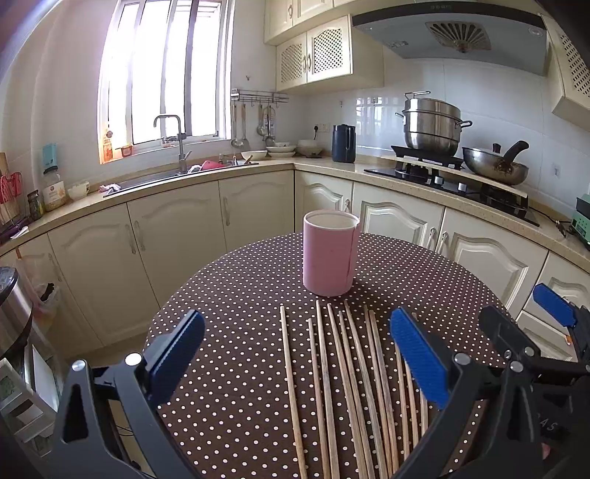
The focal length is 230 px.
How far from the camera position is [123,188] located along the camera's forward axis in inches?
40.93

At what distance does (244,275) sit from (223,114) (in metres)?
1.50

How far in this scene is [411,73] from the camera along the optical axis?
3.071 ft

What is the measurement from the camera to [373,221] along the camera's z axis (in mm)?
902

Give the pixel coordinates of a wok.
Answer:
[494, 166]

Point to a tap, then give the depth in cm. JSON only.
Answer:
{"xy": [182, 163], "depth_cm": 117.8}

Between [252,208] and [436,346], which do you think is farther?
[252,208]

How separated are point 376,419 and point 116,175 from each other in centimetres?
161.0

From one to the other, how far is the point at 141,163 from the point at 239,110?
777mm

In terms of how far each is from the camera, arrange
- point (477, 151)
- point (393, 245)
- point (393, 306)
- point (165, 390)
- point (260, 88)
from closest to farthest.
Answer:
point (165, 390) < point (393, 306) < point (393, 245) < point (477, 151) < point (260, 88)

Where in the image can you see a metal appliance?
(11, 306)

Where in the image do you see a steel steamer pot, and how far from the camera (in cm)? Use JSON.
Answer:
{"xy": [431, 125], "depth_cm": 72.7}

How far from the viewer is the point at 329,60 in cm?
102.6

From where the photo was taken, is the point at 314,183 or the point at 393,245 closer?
the point at 393,245

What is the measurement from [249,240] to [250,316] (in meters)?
0.92

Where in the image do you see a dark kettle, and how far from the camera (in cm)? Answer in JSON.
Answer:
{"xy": [344, 143], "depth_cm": 118.9}

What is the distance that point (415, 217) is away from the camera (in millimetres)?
741

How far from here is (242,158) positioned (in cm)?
142.8

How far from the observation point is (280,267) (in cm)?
41.1

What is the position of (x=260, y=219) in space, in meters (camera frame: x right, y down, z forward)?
(-0.191, -0.142, 1.185)

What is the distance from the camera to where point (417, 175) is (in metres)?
0.88

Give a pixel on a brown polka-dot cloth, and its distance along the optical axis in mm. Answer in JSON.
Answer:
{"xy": [236, 383], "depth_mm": 202}

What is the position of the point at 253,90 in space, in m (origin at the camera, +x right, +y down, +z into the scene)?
(-0.322, -1.162, 1.384)
